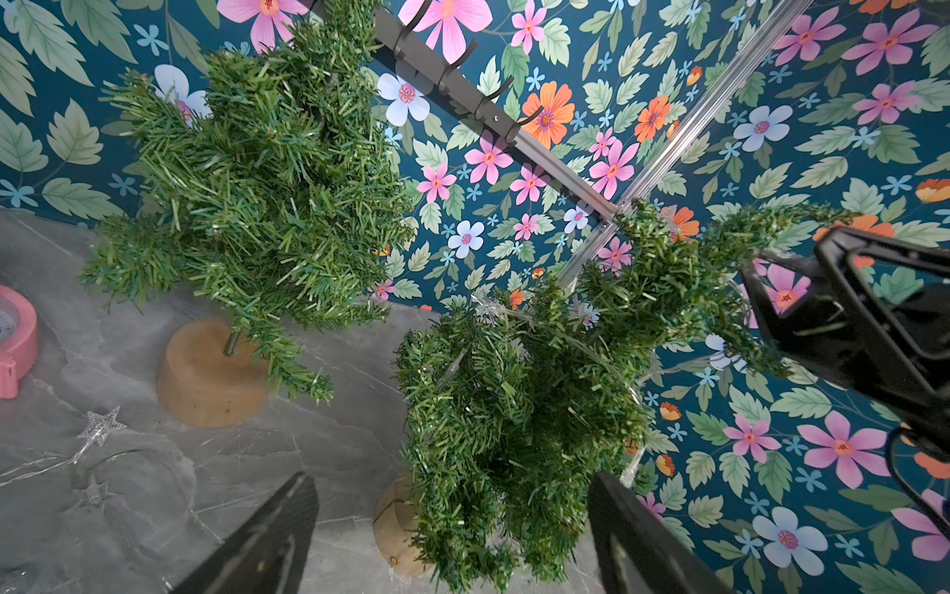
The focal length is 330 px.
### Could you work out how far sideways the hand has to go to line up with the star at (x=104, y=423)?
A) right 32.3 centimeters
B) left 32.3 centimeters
B

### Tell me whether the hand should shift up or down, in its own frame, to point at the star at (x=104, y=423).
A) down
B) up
A

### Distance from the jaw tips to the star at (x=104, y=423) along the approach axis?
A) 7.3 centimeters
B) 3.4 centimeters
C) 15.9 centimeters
C

